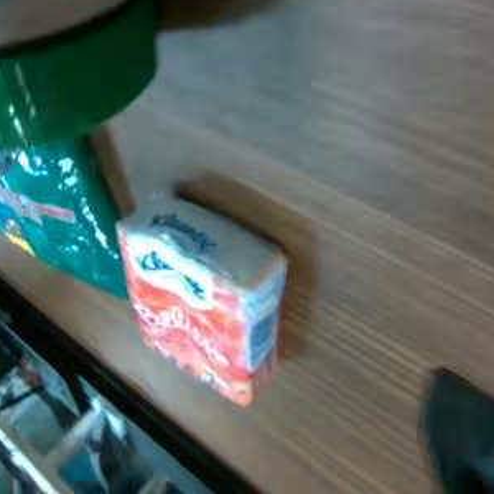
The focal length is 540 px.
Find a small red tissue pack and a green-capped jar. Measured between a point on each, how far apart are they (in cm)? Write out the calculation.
Small red tissue pack: pixel (206, 297), depth ≈ 17.4 cm
Green-capped jar: pixel (0, 15), depth ≈ 10.1 cm
Gap across the image ≈ 7.8 cm
Depth gap = 17.4 - 10.1 = 7.3 cm
Distance = sqrt(gap across the image^2 + depth gap^2) = sqrt(7.8^2 + 7.3^2) = 10.7 cm
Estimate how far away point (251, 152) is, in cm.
15.8
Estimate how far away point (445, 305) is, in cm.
14.1
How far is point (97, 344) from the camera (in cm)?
38.8
